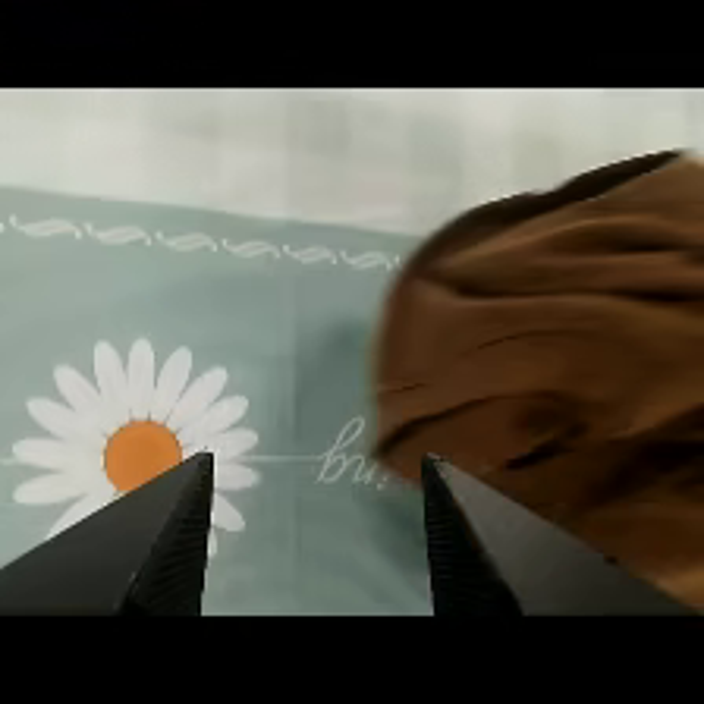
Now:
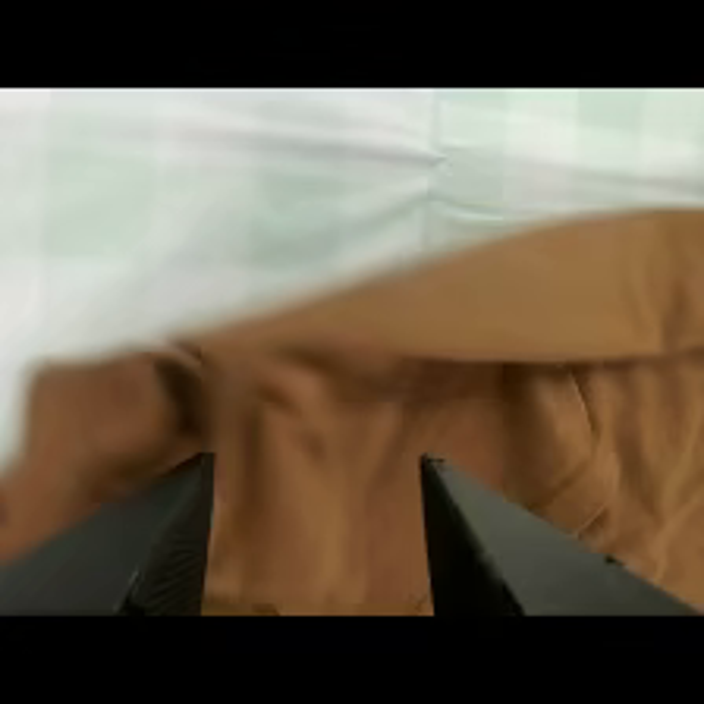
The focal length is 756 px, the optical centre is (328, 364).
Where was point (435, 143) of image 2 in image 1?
out of view
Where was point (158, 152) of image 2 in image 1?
out of view
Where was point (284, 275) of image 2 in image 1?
out of view
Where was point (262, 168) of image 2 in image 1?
out of view
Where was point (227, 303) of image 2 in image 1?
out of view
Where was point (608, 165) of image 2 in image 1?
out of view
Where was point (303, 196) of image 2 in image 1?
out of view
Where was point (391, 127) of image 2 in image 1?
out of view
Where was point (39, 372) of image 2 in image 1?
out of view
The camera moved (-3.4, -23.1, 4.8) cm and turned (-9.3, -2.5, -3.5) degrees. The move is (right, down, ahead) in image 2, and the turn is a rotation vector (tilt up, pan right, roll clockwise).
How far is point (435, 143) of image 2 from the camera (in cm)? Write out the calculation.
Match in image 1: out of view, so can't triangulate
Depth by eye ≈ 34.0 cm
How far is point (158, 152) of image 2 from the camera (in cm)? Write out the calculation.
Match in image 1: out of view, so can't triangulate
Depth by eye ≈ 29.6 cm
